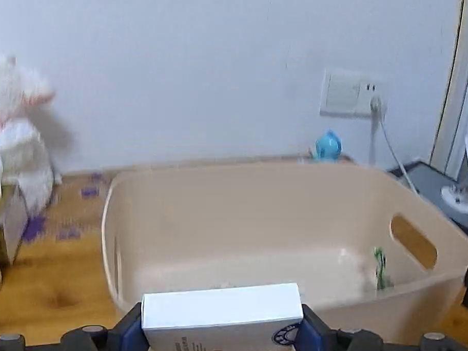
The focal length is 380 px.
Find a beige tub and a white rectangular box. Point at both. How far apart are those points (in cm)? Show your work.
Beige tub: pixel (202, 214), depth ≈ 40.4 cm
White rectangular box: pixel (221, 317), depth ≈ 13.1 cm
Offset across the image ≈ 4.5 cm
Depth offset = 40.4 - 13.1 = 27.3 cm
Distance = sqrt(offset across the image^2 + depth offset^2) = sqrt(4.5^2 + 27.3^2) = 27.7 cm
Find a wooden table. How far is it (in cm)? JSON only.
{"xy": [43, 291], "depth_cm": 37.6}
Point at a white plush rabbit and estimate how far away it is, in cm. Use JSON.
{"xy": [2, 132], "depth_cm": 43.2}
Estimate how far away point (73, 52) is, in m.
0.522
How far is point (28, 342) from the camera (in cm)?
31.4
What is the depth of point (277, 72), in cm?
66.2
